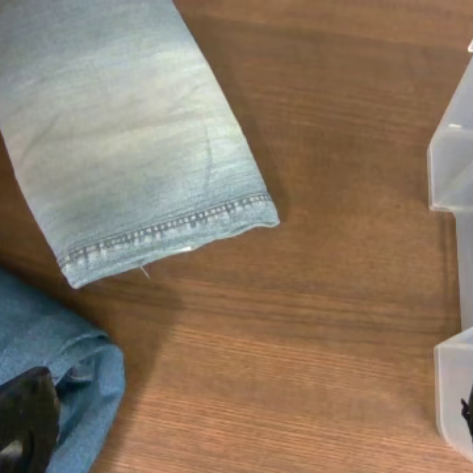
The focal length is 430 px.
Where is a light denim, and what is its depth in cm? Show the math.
Location: (142, 185)
Opposite edges: (9, 156), (218, 86)
Span in pixels = √((218 - 9)² + (156 - 86)²) = 220 px
Physical span ≈ 16.0 cm
Distance from the camera = focal length · physical span / span in pixels = 430 · 16.0 / 220 = 31.3 cm
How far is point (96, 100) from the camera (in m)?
0.309
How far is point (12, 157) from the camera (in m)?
0.296
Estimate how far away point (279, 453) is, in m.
0.279
